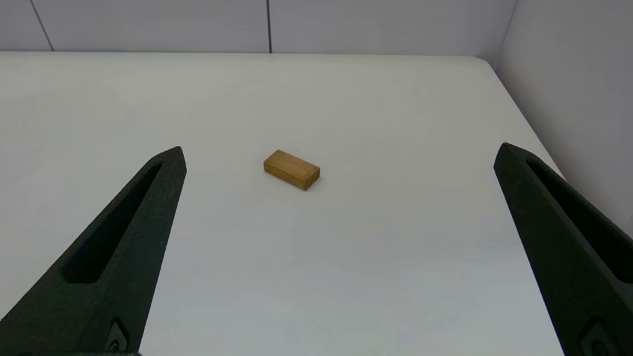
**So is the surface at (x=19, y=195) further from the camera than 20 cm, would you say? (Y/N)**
Y

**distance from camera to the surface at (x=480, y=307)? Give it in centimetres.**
33.4 cm

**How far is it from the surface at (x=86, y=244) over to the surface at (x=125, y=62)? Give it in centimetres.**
70.0 cm

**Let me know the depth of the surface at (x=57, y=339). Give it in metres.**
0.063 m

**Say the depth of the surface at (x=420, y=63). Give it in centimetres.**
69.2 cm

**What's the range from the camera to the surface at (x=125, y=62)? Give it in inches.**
26.9 in

